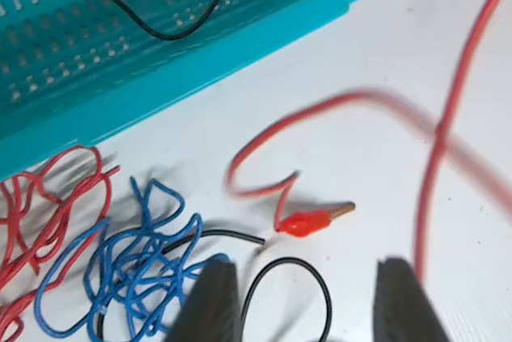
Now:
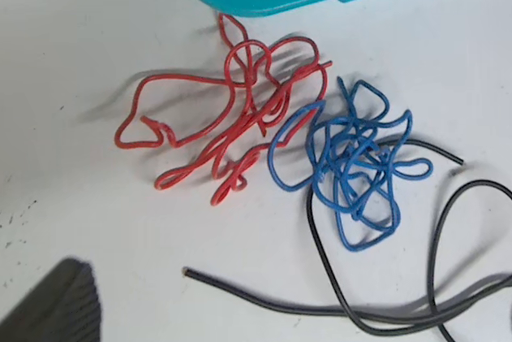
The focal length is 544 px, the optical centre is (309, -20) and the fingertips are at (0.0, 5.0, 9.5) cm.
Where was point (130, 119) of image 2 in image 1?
out of view
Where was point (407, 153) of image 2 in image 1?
[204, 249]
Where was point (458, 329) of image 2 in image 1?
out of view
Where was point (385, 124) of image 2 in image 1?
[174, 231]
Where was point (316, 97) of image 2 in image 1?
[99, 215]
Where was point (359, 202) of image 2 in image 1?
[151, 318]
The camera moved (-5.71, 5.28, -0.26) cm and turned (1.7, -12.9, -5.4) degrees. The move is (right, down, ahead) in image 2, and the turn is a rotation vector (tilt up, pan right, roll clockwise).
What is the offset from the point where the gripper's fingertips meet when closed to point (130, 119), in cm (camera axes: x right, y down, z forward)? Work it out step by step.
Match in image 1: out of view, so can't triangulate
Depth ≈ 28.0 cm
Right of the camera ≈ -9.2 cm
Down from the camera ≈ 6.7 cm
From the fingertips = (right, down, depth) - fingertips = (-9.2, 6.7, 28.0) - (0.0, 5.0, 9.5) = (-9.2, 1.7, 18.5) cm
Between the fingers? no
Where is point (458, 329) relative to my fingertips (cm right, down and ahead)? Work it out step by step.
Match in image 1: out of view, so can't triangulate
Depth ≈ 28.2 cm
Right of the camera ≈ 7.7 cm
Down from the camera ≈ 16.9 cm
From the fingertips = (right, down, depth) - fingertips = (7.7, 16.9, 28.2) - (0.0, 5.0, 9.5) = (7.7, 11.9, 18.7) cm
Between the fingers? no
